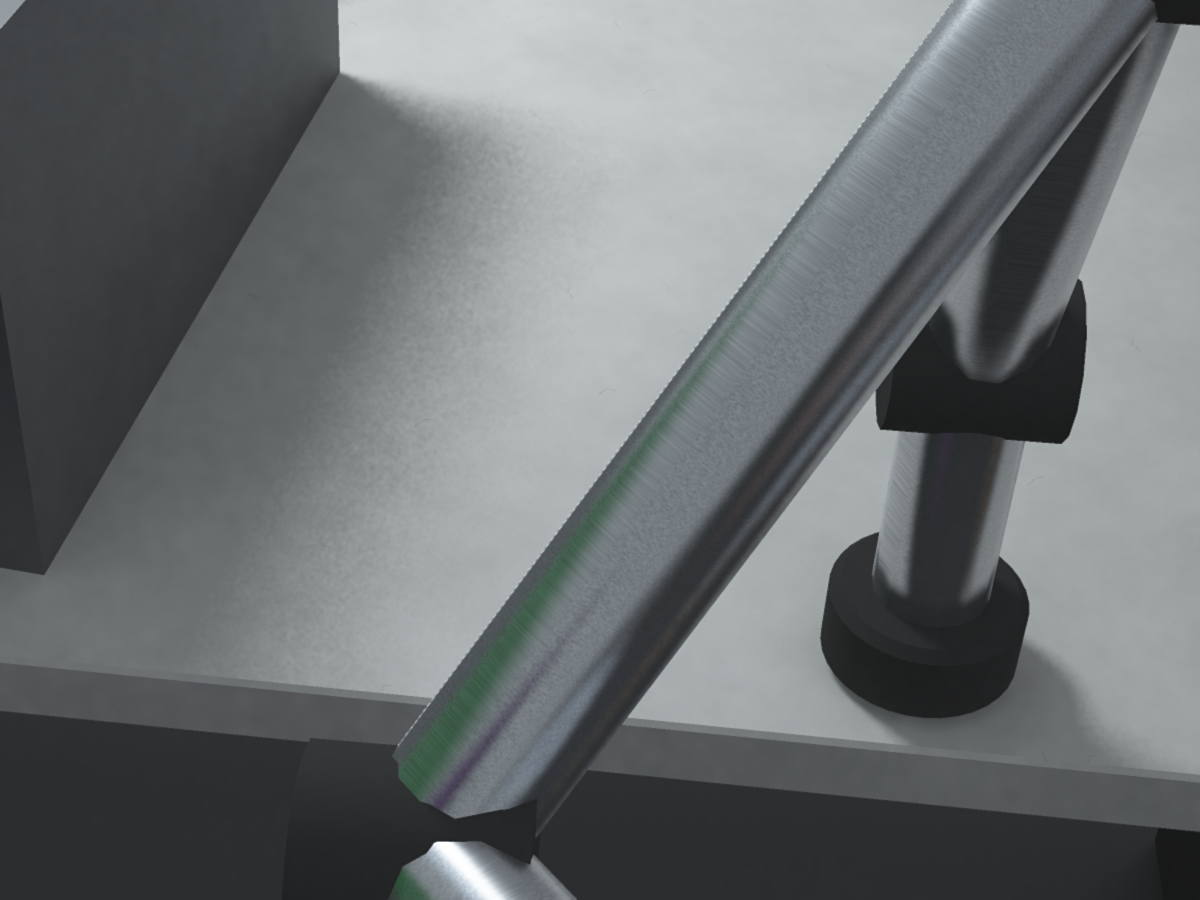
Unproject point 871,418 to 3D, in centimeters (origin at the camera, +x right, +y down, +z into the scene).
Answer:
(11.7, -1.4, 92.7)

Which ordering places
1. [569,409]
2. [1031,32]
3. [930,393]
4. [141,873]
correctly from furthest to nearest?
[141,873] > [569,409] > [930,393] > [1031,32]

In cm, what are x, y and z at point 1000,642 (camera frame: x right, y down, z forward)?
(14.4, 6.9, 77.7)

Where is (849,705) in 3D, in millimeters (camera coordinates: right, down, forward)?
(92, 94, 795)

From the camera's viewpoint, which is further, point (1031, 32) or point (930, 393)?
point (930, 393)

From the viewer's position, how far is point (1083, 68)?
1.707ft

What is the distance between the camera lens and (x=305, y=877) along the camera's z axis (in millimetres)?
538

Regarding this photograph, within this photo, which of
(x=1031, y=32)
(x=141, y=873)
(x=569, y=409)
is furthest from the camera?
(x=141, y=873)

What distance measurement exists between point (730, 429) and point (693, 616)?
50 millimetres

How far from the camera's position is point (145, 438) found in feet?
2.93

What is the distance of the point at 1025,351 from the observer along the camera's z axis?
68.6 centimetres

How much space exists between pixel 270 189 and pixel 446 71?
0.14 metres

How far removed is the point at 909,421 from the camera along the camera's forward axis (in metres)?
0.71

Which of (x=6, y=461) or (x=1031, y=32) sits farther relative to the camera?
(x=6, y=461)

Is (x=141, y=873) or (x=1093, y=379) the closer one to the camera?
(x=1093, y=379)

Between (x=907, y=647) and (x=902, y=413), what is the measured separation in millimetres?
103

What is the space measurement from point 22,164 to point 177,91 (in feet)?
0.51

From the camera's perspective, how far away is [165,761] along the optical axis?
1768 mm

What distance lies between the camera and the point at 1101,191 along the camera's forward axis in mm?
612

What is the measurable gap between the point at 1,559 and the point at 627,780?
1.01 m

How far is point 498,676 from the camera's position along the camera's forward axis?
541 mm

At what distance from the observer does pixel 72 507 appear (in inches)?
33.28

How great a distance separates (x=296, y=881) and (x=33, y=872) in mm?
1212
